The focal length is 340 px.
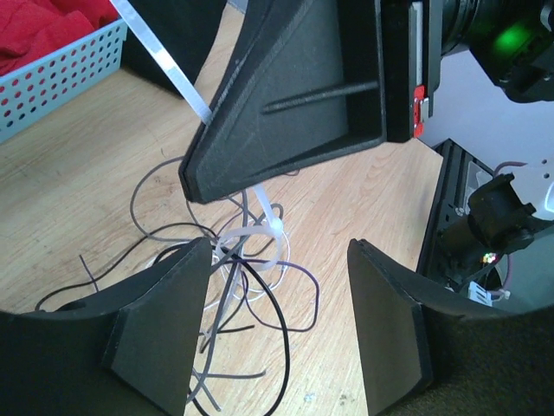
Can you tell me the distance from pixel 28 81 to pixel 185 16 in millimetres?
332

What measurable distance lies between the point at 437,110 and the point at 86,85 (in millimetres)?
655

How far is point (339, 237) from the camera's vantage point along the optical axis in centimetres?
46.8

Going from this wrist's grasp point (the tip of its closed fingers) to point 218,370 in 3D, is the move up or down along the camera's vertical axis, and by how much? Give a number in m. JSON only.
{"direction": "down", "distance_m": 0.134}

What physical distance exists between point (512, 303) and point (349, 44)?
57.5 centimetres

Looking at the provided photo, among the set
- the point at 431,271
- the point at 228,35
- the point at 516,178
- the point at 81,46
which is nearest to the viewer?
the point at 81,46

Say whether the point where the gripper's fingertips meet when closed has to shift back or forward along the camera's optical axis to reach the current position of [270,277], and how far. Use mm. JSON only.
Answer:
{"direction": "forward", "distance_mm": 243}

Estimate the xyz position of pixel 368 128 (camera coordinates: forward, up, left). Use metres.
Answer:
(0.139, 0.033, -0.037)

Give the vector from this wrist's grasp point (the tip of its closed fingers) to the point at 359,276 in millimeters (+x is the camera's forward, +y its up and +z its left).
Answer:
(-27, -6, -36)

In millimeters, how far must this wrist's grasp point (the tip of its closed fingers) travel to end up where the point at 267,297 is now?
241

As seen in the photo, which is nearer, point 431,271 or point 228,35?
point 431,271

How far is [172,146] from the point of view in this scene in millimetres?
440

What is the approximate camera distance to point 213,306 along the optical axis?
1.141ft

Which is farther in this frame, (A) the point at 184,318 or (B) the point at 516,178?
(B) the point at 516,178

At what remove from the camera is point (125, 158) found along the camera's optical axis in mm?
402

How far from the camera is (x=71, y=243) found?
0.328m

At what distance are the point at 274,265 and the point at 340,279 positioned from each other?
9.1cm

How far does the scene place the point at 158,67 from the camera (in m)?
0.473

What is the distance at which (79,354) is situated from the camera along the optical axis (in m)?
0.055

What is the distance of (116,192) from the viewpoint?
1.230ft

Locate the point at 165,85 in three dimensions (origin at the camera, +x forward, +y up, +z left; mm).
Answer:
(483, 177, 160)

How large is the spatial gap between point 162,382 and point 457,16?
185 millimetres

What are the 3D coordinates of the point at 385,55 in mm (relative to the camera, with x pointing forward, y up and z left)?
(127, 58, -41)

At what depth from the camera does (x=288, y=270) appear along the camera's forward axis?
1.335 ft

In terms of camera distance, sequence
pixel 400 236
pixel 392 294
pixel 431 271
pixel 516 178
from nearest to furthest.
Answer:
1. pixel 392 294
2. pixel 516 178
3. pixel 431 271
4. pixel 400 236

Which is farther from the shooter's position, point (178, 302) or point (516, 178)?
point (516, 178)

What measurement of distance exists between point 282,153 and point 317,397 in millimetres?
303
